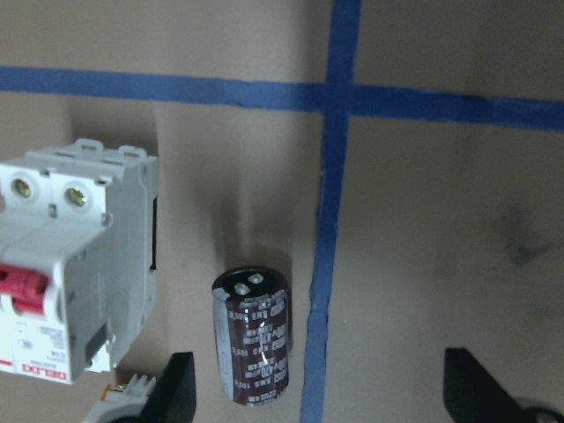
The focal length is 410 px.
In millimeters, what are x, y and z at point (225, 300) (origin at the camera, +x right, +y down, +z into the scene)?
(-23, 35, 156)

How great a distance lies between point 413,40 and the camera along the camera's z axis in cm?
14.3

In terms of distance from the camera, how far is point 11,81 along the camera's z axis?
163 mm

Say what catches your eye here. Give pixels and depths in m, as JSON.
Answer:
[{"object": "white circuit breaker", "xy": [71, 282], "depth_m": 0.118}, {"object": "capacitor", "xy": [253, 335], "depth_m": 0.158}]

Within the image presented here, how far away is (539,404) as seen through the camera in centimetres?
19.1

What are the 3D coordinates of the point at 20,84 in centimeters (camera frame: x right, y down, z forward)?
(-10.7, -5.1, 16.3)

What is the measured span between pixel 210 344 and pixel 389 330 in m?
0.085

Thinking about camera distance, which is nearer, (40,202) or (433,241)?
(40,202)

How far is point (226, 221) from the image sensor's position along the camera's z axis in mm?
175

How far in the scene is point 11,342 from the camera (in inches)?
4.81

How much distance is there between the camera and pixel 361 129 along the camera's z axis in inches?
6.11

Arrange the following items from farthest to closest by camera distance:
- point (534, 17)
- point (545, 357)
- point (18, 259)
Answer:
point (545, 357), point (534, 17), point (18, 259)

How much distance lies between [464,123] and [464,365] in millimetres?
85

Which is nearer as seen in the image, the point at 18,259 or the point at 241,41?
the point at 18,259

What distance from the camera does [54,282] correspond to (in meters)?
0.112

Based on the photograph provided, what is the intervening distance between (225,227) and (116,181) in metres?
0.053

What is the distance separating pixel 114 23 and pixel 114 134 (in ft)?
0.138

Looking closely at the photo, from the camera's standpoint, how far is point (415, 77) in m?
0.147
